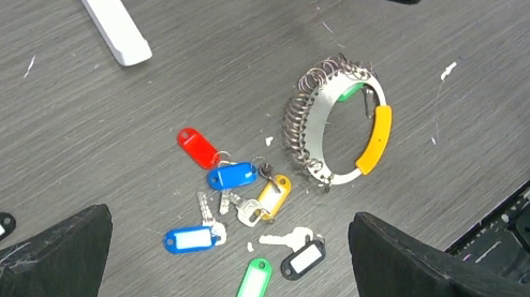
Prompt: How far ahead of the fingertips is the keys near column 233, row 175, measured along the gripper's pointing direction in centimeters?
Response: 16.6 cm

